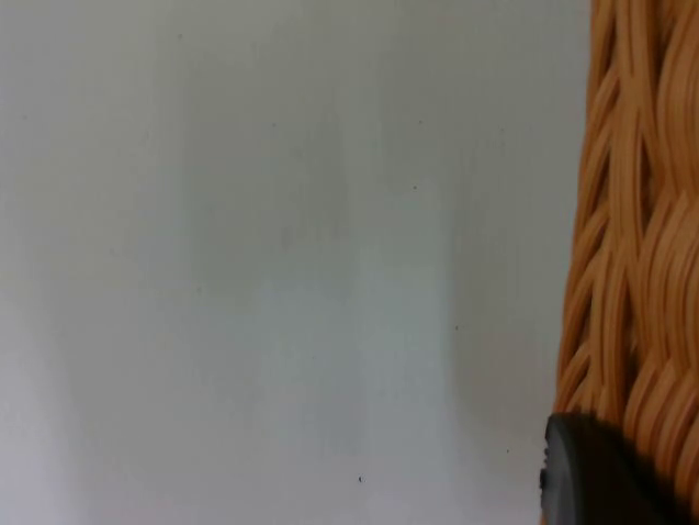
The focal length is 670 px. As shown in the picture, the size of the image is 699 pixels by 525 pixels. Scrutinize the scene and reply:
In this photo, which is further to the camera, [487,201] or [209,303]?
[487,201]

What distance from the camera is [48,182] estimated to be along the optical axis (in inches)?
7.30

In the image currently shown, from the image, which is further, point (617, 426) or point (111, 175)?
point (111, 175)

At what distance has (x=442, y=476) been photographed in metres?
0.256

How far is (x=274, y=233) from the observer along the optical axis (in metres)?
0.215

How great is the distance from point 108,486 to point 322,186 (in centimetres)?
11.3

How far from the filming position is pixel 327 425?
0.231 m

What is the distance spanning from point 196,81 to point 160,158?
25mm

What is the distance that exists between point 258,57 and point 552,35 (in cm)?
11.5

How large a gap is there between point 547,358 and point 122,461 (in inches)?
6.46

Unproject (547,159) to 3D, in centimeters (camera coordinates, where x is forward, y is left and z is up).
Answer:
(25.9, -7.5, 3.9)

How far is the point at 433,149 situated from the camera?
9.32 inches

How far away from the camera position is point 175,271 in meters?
0.203

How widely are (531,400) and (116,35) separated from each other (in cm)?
19.8

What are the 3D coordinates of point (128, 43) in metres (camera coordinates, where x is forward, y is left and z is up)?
(0.190, 0.061, 0.061)

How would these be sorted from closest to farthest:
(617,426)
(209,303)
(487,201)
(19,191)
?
1. (617,426)
2. (19,191)
3. (209,303)
4. (487,201)

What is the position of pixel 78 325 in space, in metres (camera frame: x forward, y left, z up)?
(0.193, 0.077, -0.018)

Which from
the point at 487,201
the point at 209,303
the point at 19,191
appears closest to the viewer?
the point at 19,191

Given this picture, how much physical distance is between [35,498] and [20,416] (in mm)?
25

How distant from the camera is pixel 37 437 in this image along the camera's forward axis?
0.192 metres

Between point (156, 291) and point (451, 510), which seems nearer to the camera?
point (156, 291)

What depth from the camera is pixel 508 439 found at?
10.53 inches

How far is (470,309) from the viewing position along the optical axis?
25.2 centimetres
